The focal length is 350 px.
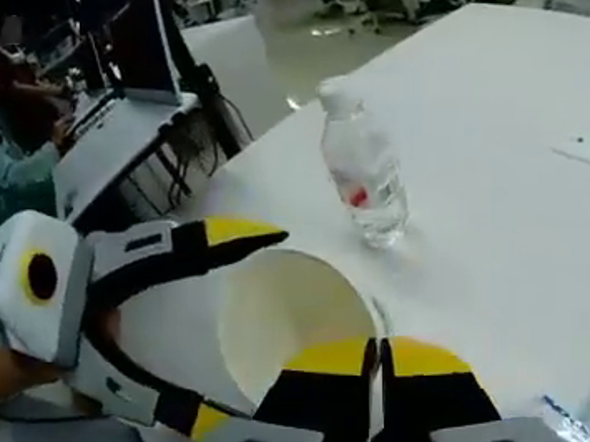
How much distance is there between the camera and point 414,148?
0.44 metres

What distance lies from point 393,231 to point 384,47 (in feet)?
9.28

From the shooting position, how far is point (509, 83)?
45.9 cm

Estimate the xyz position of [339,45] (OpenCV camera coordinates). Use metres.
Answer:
(0.380, -1.685, 3.059)

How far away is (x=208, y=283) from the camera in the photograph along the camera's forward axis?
1.396ft

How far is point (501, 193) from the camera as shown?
335 mm

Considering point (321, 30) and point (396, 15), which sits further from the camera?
point (321, 30)

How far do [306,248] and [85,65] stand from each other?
1.36m

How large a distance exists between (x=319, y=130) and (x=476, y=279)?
367 millimetres

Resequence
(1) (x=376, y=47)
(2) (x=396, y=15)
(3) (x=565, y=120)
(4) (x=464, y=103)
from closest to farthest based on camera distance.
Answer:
(3) (x=565, y=120), (4) (x=464, y=103), (1) (x=376, y=47), (2) (x=396, y=15)

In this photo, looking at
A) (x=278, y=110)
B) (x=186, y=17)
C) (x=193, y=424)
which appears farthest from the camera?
(x=186, y=17)

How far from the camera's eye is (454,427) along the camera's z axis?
5.8 centimetres

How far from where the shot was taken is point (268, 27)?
13.668 feet

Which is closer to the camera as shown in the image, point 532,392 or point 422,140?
point 532,392

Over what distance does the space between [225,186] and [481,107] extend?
0.42m

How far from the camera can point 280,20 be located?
416.0 centimetres

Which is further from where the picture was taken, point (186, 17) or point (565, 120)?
point (186, 17)

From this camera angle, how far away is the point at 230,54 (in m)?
1.79

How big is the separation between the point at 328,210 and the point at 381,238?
0.323 ft

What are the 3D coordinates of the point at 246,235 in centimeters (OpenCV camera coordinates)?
(-2.8, 0.8, 20.0)

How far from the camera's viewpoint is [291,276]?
149mm

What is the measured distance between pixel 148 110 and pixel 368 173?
0.41 metres

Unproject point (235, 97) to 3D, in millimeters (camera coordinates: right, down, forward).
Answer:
(-374, -710, 1956)
